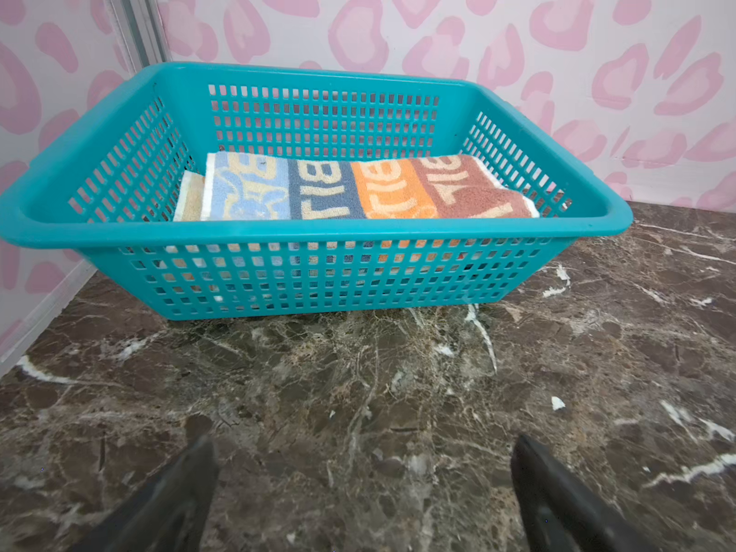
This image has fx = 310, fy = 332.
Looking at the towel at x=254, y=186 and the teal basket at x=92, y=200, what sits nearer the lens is the teal basket.
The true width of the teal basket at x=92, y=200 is 34.4 centimeters.
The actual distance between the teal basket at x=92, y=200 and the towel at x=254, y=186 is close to 10.8 centimeters.
